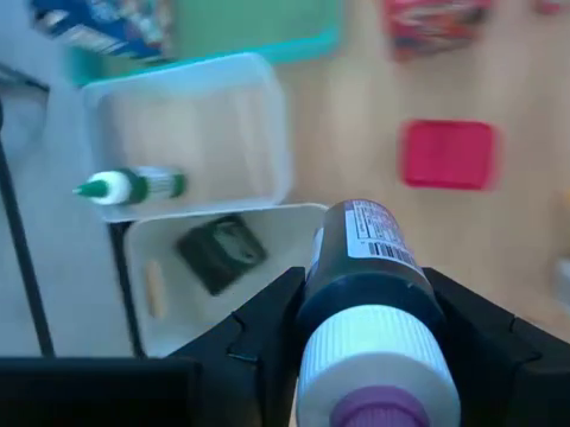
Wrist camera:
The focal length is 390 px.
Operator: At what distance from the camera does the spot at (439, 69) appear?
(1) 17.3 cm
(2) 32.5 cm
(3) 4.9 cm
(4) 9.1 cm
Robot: (2)
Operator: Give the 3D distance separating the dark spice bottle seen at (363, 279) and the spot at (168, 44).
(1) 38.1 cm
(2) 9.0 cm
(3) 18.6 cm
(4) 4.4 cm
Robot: (1)
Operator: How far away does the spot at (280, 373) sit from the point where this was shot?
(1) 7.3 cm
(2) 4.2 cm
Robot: (1)
